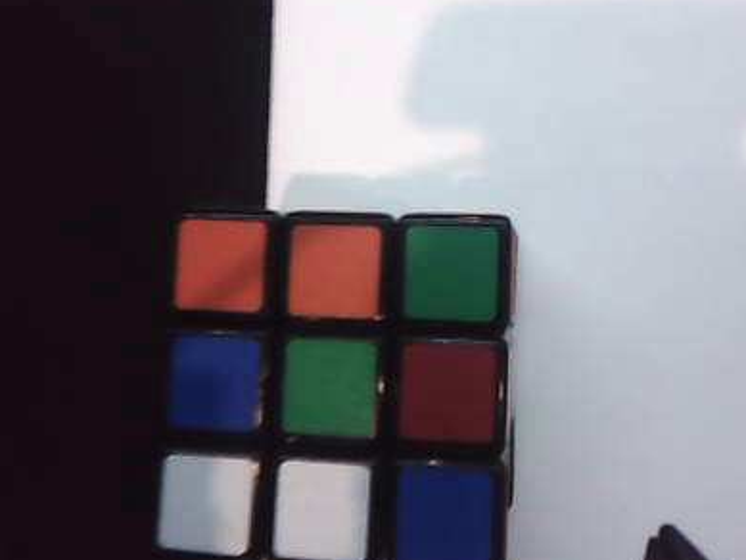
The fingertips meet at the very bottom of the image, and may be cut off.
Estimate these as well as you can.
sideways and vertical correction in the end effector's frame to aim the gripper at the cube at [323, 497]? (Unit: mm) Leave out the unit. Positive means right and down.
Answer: [-5, 30]
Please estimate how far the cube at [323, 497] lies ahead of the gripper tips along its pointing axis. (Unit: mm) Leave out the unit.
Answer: 34
